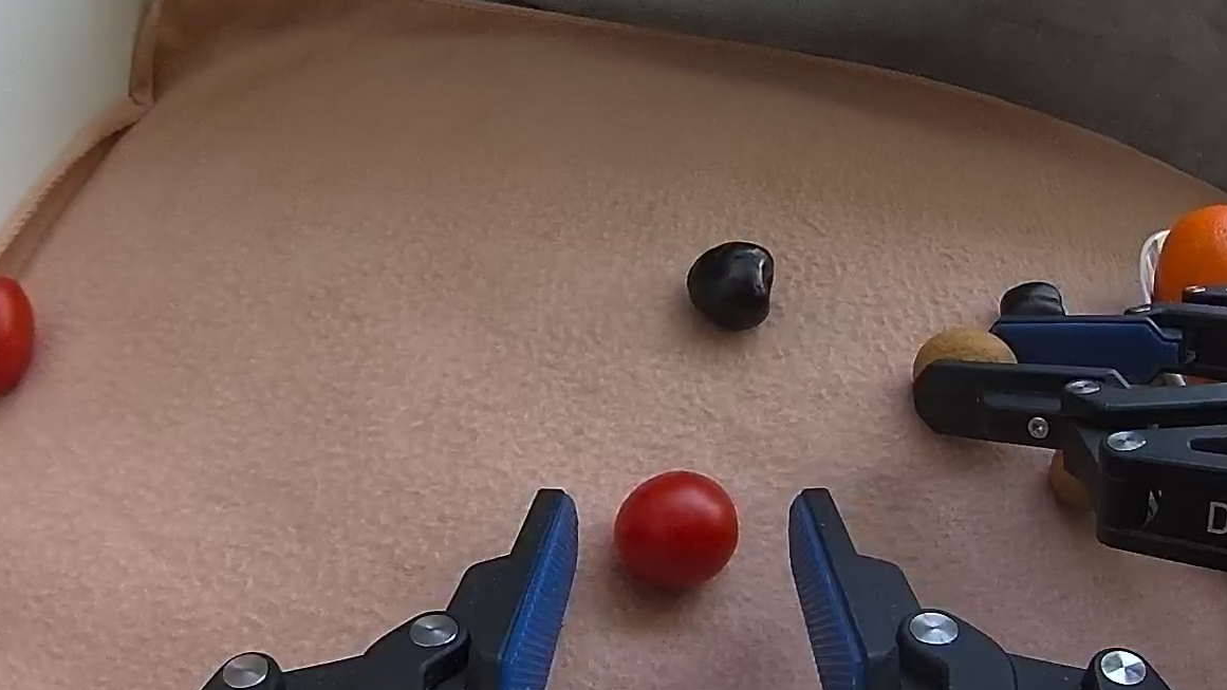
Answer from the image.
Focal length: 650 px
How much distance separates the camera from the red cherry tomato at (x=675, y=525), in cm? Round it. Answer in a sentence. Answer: The camera is separated from the red cherry tomato at (x=675, y=525) by 12 centimeters.
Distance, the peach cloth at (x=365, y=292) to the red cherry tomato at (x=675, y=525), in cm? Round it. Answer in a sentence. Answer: The distance separating the peach cloth at (x=365, y=292) and the red cherry tomato at (x=675, y=525) is roughly 11 centimeters.
